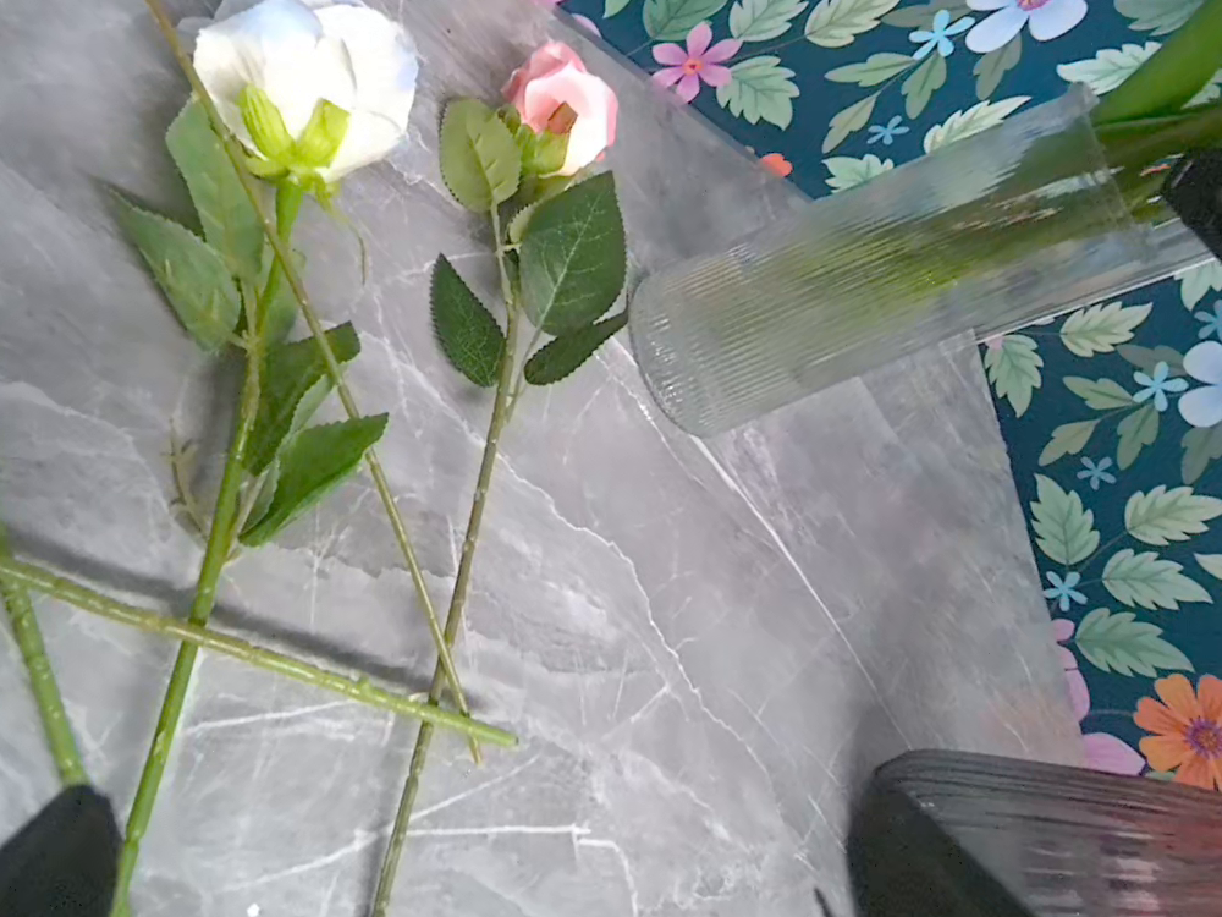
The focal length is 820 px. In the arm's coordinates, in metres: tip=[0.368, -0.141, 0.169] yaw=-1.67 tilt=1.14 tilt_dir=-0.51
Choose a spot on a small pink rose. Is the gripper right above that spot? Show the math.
Small pink rose: at (562, 95)
Going straight down, the gripper lands at: (79, 843)
Offset right in the image ≈ 0.126 m
Offset up in the image ≈ 0.277 m
Image right, in the arm's axes = (cos(yaw), sin(yaw)) = (cos(-1.67), sin(-1.67)) = (-0.099, -0.995)
Image up, in the arm's axes = (-sin(yaw), cos(yaw)) = (0.995, -0.099)
Move = offset right · image right + offset up · image up = 0.126 · (-0.099, -0.995) + 0.277 · (0.995, -0.099) = (0.263, -0.153) m
Target = tip + move = (0.368, -0.141) + (0.263, -0.153) = (0.631, -0.294) m
Length of the move = √(0.263² + (-0.153)²) = 0.304 m
Lined up (within 0.02 m)? 0.304 ≥ 0.02, so no
